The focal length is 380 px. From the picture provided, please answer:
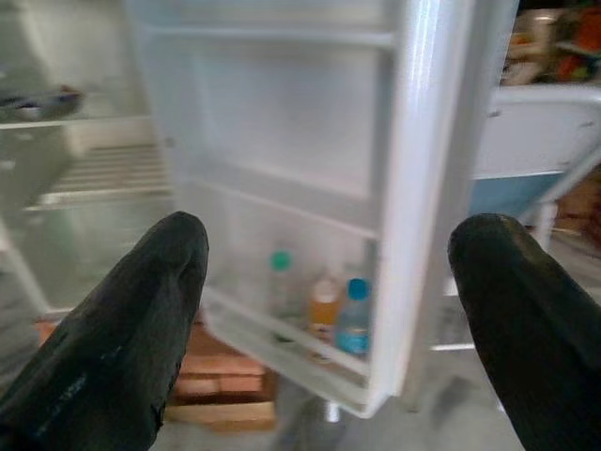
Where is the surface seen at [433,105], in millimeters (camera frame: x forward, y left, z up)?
(291, -104, 89)

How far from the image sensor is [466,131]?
32.1 cm

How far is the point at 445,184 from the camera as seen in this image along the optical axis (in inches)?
13.53

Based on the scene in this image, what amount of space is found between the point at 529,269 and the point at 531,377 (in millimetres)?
20

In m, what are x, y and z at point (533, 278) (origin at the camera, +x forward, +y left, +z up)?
(0.071, -0.045, -0.011)

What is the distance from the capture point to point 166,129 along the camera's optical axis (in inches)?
19.06

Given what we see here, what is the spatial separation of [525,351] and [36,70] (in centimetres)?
108.2

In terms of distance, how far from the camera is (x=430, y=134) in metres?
0.30

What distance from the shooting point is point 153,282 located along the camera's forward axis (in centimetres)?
6.9

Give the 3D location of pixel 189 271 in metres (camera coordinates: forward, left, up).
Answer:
(0.084, 0.024, -0.011)

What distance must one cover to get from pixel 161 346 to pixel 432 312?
43.6cm

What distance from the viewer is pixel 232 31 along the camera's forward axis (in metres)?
0.36

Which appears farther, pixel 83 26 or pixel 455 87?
pixel 83 26

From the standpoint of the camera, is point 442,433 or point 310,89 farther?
point 442,433

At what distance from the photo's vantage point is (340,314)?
523 millimetres

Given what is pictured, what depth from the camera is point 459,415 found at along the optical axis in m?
0.87

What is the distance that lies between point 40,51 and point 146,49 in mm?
629

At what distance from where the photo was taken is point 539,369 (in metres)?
0.07

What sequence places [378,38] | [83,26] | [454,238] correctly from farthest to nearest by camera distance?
[83,26], [378,38], [454,238]

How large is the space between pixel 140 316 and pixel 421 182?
0.30m

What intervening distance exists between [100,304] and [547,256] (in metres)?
0.09

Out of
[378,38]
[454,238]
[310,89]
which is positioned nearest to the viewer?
[454,238]

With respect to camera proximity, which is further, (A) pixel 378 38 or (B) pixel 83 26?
(B) pixel 83 26
